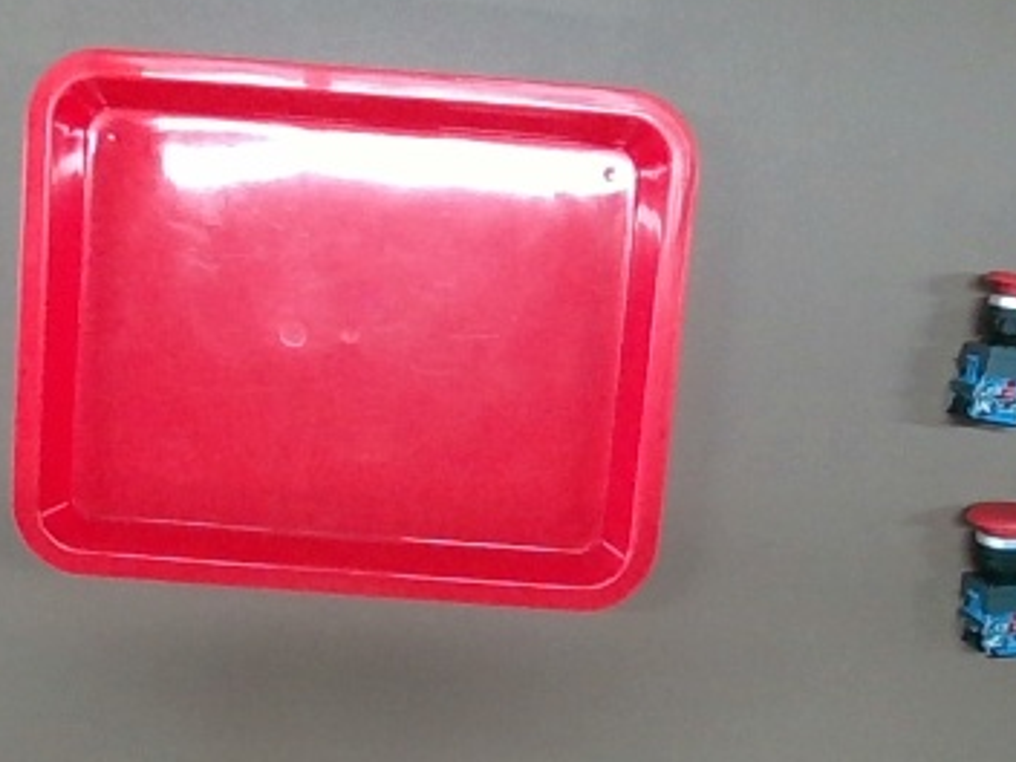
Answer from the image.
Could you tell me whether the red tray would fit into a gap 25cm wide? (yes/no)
No
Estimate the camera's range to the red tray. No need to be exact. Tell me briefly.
In this image, the depth of the red tray is roughly 59cm.
